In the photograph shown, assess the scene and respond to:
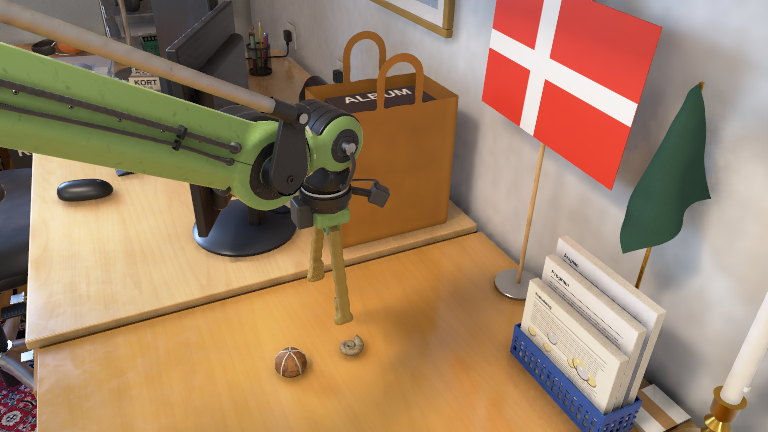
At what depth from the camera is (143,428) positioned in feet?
2.720

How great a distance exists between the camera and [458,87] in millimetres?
1254

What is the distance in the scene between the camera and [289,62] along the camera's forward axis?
2.190 meters

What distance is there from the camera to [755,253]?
0.726 metres

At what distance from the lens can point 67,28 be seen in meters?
0.412

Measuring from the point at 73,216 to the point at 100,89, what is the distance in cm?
88.4

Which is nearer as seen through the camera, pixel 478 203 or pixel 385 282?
pixel 385 282

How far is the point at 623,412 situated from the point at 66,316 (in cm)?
89.1

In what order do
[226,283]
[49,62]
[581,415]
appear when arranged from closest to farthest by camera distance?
1. [49,62]
2. [581,415]
3. [226,283]

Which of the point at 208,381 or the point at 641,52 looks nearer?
the point at 641,52

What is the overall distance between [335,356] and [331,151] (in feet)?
1.303

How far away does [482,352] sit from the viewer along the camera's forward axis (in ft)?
3.179

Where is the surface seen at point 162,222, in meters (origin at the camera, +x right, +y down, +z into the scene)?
(-0.470, 0.014, 1.251)

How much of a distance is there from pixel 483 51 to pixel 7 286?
1.214 meters

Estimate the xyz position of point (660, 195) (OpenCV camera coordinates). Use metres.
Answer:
(0.343, -0.025, 0.732)

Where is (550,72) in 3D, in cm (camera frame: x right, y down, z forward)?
(25.2, -21.7, 89.1)

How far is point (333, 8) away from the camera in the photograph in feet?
5.882

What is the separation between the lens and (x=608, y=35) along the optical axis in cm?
77.6

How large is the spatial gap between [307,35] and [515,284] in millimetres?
1323

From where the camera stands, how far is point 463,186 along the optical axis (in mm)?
1323

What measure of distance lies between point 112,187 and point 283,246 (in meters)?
0.464

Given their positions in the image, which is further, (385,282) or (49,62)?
(385,282)

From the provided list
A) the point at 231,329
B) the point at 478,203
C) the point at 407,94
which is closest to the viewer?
the point at 231,329
